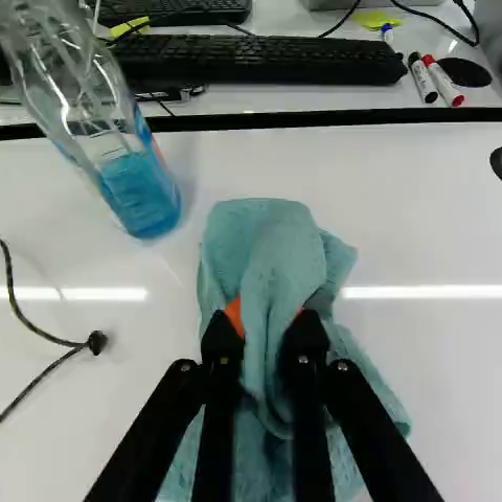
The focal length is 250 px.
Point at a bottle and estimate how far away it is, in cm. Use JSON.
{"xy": [67, 77], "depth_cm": 13.5}
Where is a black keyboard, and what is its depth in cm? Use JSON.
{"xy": [164, 58], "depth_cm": 35.5}
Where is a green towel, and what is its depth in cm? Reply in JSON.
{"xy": [267, 253], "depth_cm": 13.6}
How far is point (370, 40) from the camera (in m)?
0.45
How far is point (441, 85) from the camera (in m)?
0.35
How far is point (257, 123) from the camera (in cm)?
33.9
